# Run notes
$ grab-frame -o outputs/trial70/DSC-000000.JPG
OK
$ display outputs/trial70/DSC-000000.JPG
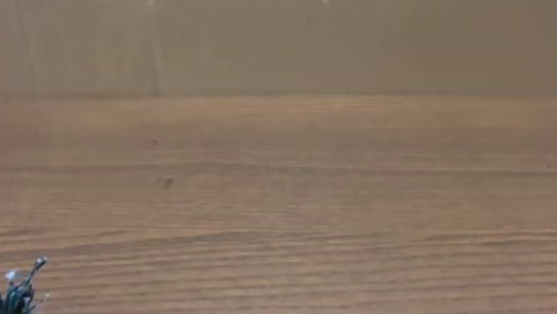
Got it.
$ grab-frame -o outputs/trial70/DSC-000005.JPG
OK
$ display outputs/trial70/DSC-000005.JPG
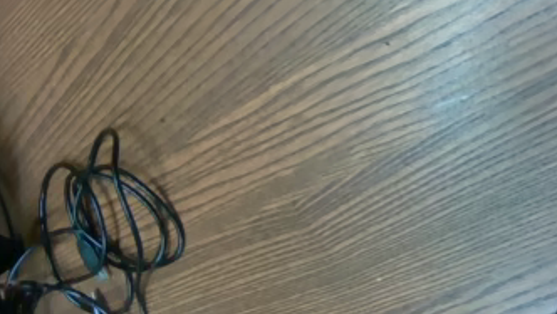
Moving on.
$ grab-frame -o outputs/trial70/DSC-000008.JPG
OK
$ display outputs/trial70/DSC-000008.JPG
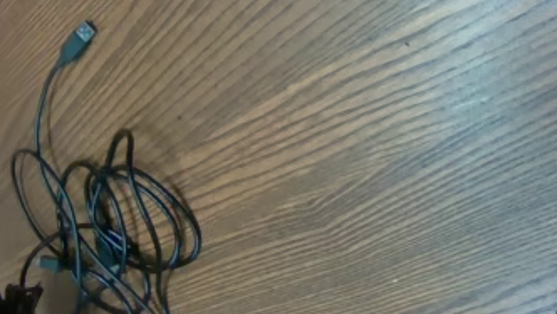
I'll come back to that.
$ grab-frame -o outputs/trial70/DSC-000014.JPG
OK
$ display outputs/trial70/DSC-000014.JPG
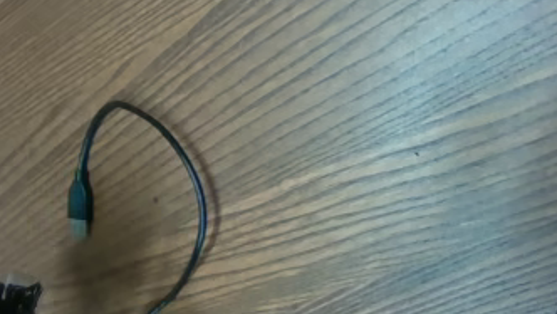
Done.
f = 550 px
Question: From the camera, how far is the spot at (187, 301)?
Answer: 38.4 centimeters.

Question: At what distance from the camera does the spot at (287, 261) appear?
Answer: That's 34.6 centimeters.

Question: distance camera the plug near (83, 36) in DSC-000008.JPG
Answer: It's 43.7 centimeters away.

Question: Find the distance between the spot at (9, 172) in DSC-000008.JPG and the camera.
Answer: 53.9 centimeters from the camera.

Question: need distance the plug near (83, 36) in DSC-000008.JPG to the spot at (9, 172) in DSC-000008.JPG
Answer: About 18.5 centimeters.

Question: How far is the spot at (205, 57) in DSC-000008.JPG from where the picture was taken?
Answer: Close to 38.3 centimeters.

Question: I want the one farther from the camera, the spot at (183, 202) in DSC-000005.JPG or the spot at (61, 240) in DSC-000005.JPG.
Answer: That would be the spot at (61, 240) in DSC-000005.JPG.

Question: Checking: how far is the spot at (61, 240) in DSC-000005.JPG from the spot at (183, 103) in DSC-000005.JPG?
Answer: Straight line: 20.5 centimeters.

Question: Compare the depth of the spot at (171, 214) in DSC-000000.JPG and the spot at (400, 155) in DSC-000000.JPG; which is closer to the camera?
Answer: Closer: the spot at (171, 214) in DSC-000000.JPG

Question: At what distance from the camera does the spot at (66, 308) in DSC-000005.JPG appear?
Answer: 52.6 centimeters.

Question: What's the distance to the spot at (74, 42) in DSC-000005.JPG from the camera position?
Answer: The camera is 43.3 centimeters from the spot at (74, 42) in DSC-000005.JPG.

